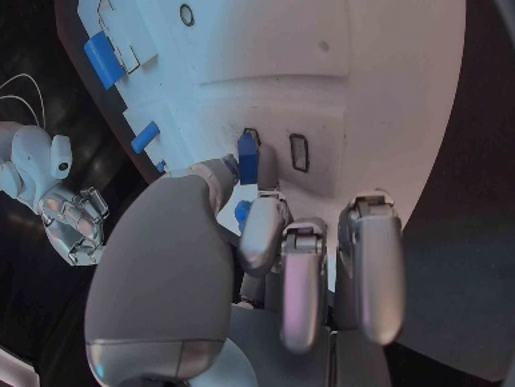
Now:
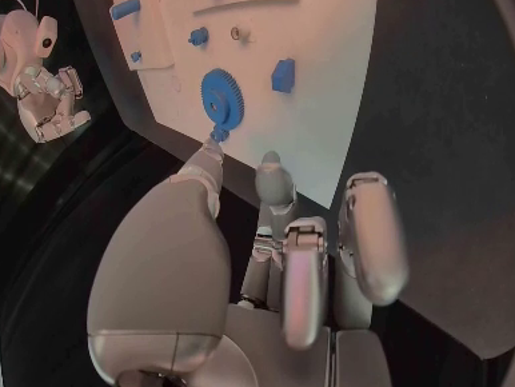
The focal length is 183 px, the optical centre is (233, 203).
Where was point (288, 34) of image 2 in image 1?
[323, 209]
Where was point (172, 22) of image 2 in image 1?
[195, 153]
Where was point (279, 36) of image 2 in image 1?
[314, 208]
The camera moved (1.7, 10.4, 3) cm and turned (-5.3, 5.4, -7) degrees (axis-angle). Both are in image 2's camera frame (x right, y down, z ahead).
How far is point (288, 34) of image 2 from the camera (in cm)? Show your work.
In image 1: (323, 209)
Lens distortion: too large to triangulate
Depth by eye: about 11.5 cm
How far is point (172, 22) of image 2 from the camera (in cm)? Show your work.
In image 1: (195, 153)
Lens distortion: too large to triangulate
Depth by eye: about 17.5 cm
